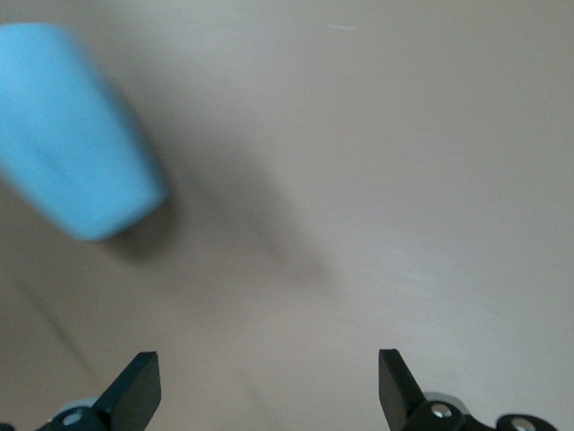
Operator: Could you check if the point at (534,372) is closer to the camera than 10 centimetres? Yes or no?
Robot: no
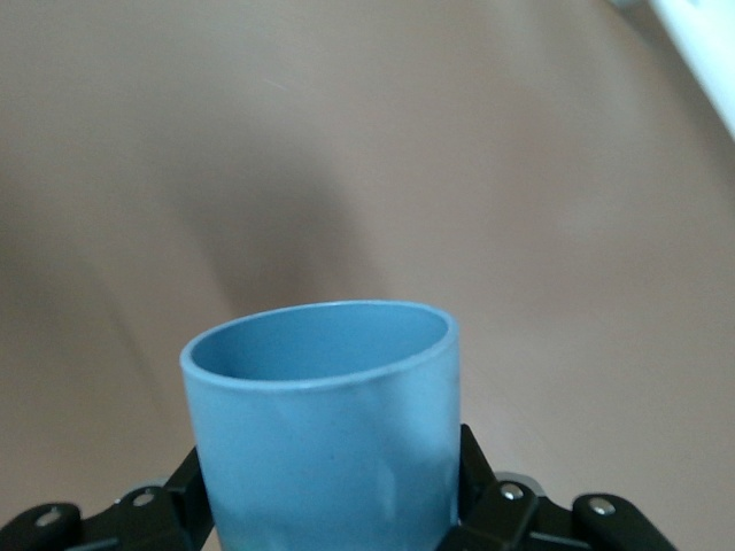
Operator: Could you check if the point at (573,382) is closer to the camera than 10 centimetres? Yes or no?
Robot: no
